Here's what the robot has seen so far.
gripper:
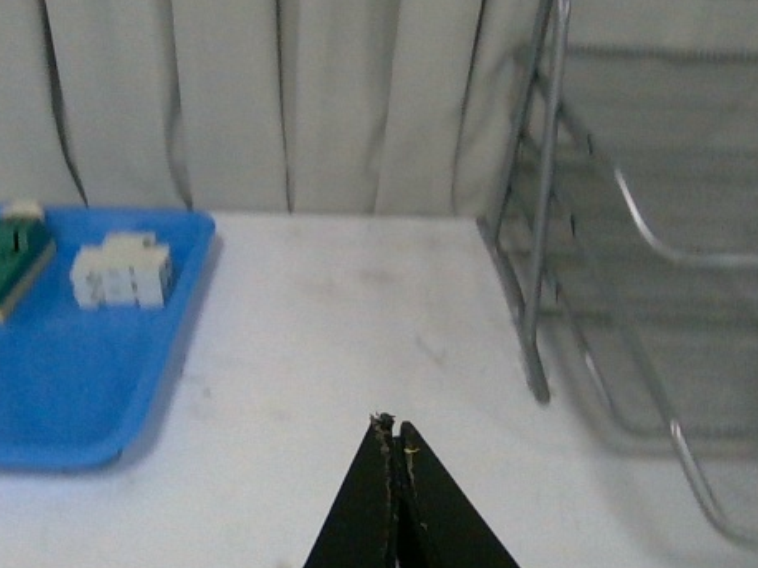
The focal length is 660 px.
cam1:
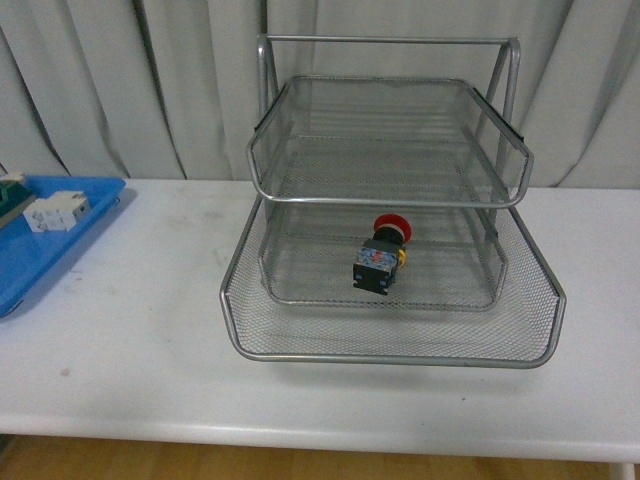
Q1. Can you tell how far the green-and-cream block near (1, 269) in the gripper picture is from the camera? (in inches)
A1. 22.8 inches

